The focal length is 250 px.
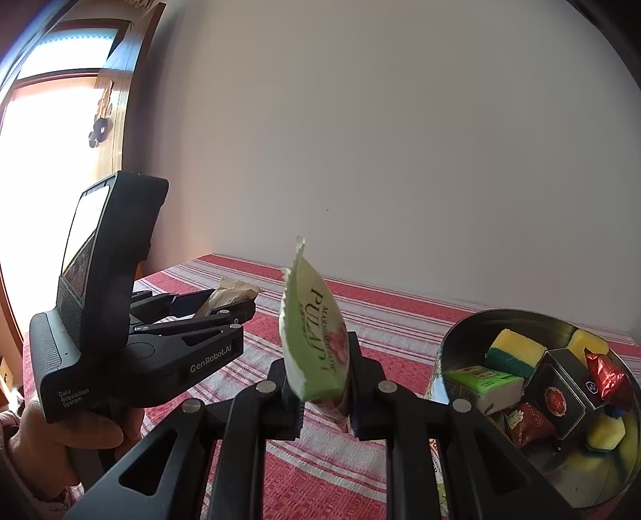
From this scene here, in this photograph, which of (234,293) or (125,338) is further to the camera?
(234,293)

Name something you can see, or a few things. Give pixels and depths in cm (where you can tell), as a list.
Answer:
- cookie tin (453, 348)
- black box (561, 396)
- green carton (485, 380): 14.6 cm
- green packet (317, 332): 7.7 cm

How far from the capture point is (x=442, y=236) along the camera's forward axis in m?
0.388

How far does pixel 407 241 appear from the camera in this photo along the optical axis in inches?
16.52

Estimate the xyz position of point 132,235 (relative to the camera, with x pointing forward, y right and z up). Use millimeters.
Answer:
(92, -89, 20)

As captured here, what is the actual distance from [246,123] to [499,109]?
0.521 m

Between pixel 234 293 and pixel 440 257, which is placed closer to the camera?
pixel 234 293

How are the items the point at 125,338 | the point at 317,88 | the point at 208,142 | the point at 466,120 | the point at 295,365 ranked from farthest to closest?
the point at 208,142 > the point at 317,88 > the point at 466,120 > the point at 125,338 > the point at 295,365

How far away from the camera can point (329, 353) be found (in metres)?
0.076

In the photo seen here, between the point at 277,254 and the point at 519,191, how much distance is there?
506mm

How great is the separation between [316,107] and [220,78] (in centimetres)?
32.3

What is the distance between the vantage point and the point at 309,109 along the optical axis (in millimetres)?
407

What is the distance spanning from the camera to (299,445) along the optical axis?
6.13 inches

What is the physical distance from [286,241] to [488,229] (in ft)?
1.321

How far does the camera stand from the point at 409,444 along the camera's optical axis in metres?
0.049

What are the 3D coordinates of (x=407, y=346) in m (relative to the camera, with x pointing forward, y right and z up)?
(0.281, 0.103, -0.082)

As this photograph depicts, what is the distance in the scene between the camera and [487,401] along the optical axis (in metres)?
0.132

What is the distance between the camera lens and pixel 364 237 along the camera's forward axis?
0.453 metres
